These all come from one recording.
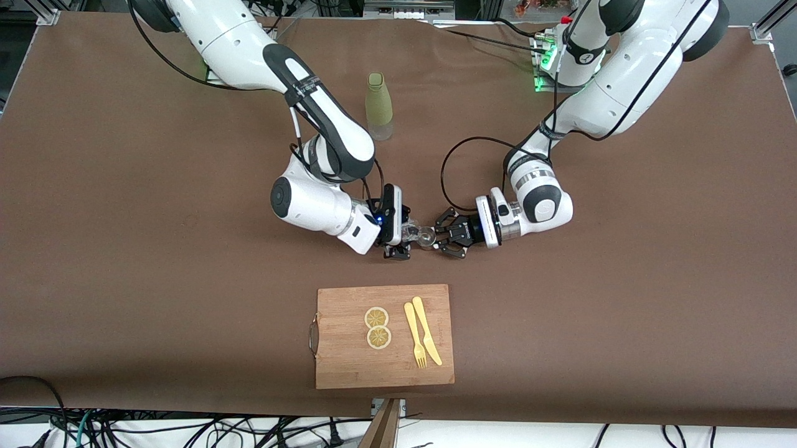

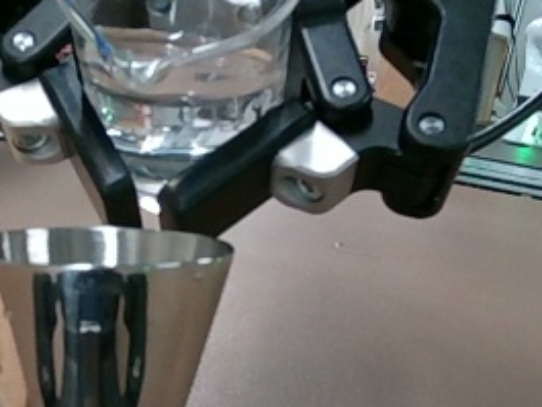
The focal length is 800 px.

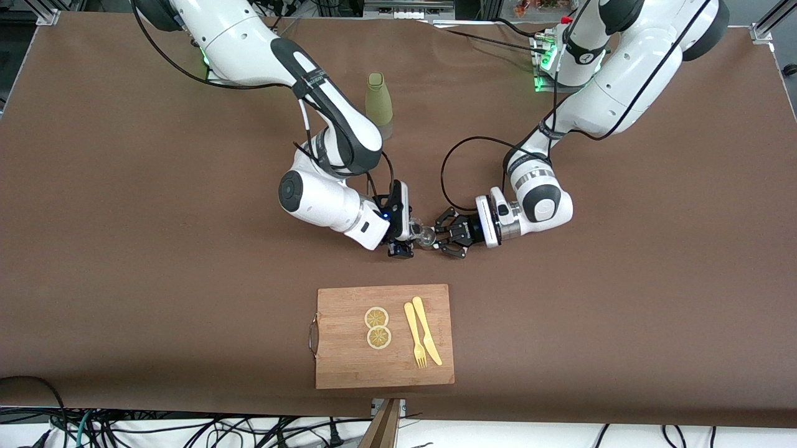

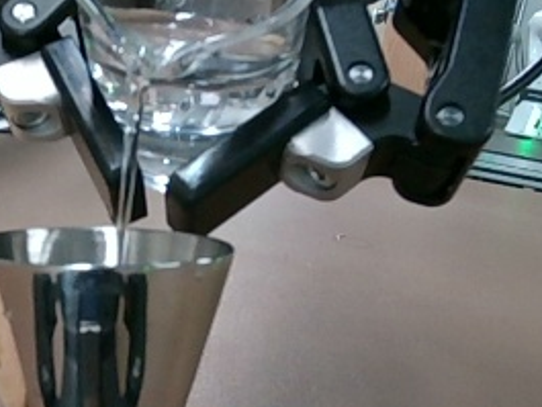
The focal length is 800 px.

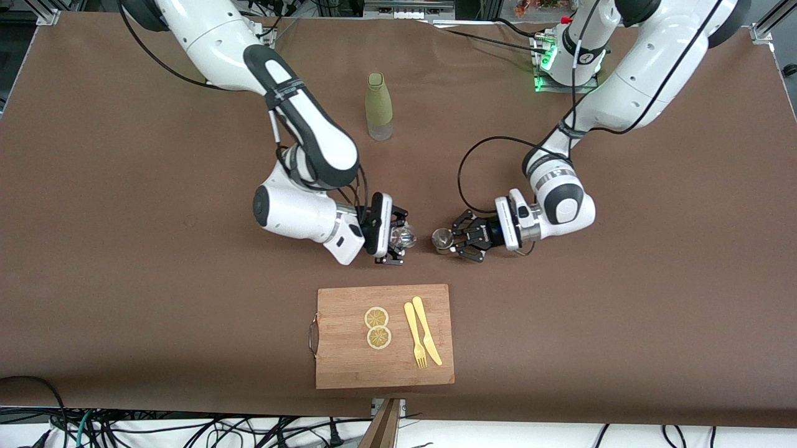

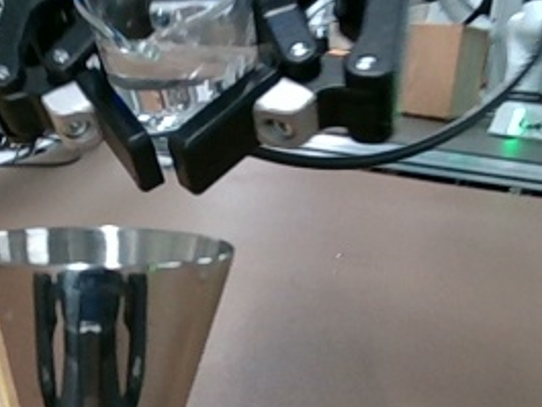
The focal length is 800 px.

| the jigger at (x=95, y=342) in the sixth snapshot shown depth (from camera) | 10.7 cm |
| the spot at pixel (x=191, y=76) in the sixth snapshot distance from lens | 24.2 cm |
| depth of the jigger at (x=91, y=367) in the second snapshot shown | 10.7 cm |
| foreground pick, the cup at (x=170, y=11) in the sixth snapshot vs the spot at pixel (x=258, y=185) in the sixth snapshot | the cup at (x=170, y=11) in the sixth snapshot |
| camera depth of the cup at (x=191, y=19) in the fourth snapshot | 19.0 cm |
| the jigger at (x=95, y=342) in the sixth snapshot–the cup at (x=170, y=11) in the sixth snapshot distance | 15.6 cm |
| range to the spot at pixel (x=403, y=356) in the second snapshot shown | 51.4 cm |
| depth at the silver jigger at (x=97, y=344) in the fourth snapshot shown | 10.3 cm |
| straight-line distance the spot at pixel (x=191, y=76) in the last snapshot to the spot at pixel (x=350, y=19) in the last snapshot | 6.1 cm |
